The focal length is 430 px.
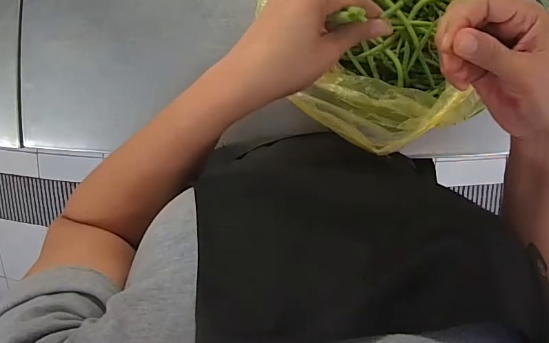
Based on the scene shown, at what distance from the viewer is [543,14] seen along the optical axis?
228 mm

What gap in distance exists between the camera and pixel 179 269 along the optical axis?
23.4cm

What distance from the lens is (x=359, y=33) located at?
0.304 m

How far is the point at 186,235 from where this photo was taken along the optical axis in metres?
0.248

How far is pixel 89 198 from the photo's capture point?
1.108 ft

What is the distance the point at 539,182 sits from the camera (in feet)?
0.988

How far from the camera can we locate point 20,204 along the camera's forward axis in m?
1.646

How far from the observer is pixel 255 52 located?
0.285 meters

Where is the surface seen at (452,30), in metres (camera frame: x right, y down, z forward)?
(0.109, -0.084, 0.233)

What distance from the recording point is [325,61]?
0.958 feet
